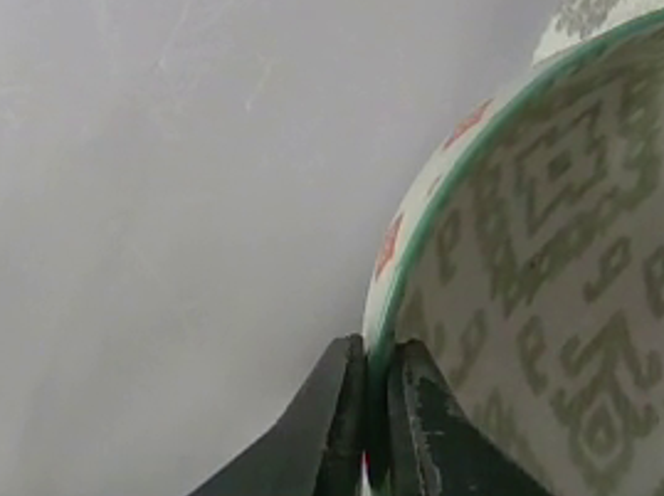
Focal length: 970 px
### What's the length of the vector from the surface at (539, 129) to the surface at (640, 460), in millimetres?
Somewhere around 68 millimetres.

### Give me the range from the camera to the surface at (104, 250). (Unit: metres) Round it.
About 0.67 metres from the camera.

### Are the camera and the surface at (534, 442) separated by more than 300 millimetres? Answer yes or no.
No.

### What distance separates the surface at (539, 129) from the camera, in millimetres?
Approximately 158 millimetres.

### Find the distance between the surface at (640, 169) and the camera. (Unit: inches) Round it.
Depth: 7 inches.

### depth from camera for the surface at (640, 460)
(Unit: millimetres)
180 millimetres, roughly.

